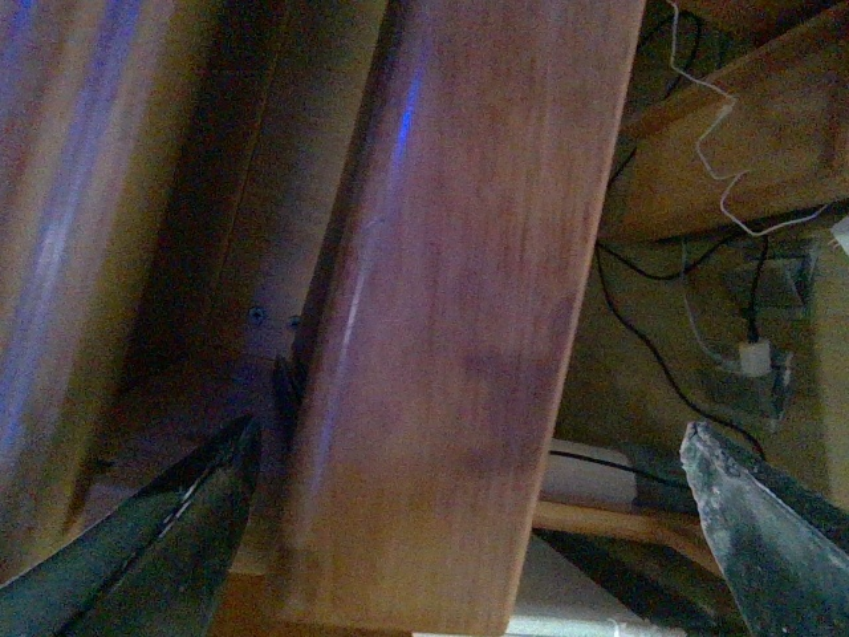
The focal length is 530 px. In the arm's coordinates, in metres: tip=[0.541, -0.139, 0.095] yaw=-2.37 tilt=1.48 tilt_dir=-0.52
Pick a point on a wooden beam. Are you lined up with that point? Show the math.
Wooden beam: at (451, 307)
Going straight down, the gripper lands at: (470, 437)
Gap right in the picture ≈ 0.020 m (measured parallel to the ground, though from here the point appears left of the landing spot)
Gap up in the picture ≈ 0.012 m
Picture right, in the arm's axes = (cos(yaw), sin(yaw)) = (cos(-2.37), sin(-2.37)) = (-0.717, -0.697)
Picture up, in the arm's axes = (-sin(yaw), cos(yaw)) = (0.697, -0.717)
Move = gap right × picture right + gap up × picture up = 0.020 × (-0.717, -0.697) + 0.012 × (0.697, -0.717) = (-0.006, -0.023) m
Target = tip + move = (0.541, -0.139) + (-0.006, -0.023) = (0.535, -0.162) m
Distance to move = √((-0.006)² + (-0.023)²) = 0.024 m
Lined up (within 0.02 m)? 0.024 ≥ 0.02, so no
